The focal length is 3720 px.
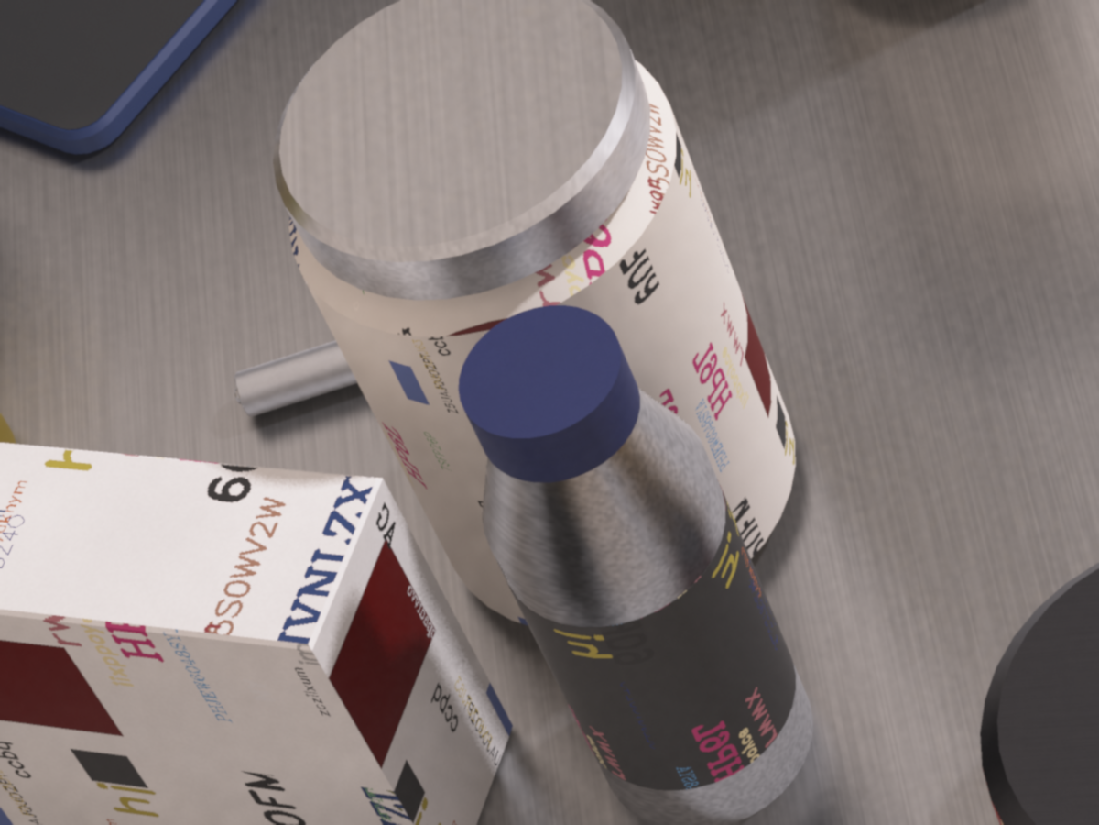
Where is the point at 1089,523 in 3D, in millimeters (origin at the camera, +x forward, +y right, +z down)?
(751, 109, 22)

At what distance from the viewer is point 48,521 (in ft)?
2.340

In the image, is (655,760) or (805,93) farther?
(805,93)

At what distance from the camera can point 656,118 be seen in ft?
2.313

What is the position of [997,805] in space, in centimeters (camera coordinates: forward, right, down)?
(67.8, 8.2, 7.2)

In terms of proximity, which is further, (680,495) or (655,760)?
(655,760)

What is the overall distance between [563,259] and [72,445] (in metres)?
0.197

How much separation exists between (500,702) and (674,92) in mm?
175

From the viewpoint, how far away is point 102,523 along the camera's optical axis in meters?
0.709

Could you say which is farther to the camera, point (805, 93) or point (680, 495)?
point (805, 93)

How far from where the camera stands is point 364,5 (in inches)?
35.81

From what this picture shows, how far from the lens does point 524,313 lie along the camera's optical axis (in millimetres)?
666

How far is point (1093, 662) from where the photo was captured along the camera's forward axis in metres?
0.687

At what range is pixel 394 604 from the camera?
705mm

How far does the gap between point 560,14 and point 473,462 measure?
0.088 m

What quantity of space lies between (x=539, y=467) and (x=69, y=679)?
118mm

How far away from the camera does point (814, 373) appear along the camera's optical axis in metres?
0.796

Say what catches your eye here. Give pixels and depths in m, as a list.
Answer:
- jar (506,214): 0.676 m
